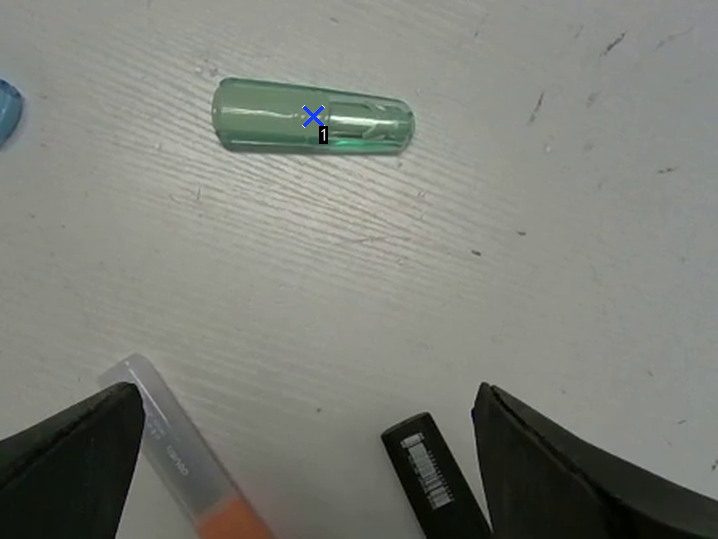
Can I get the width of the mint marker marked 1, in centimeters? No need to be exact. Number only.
3
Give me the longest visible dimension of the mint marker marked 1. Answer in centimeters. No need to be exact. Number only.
9
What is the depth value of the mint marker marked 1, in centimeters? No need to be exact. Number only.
26
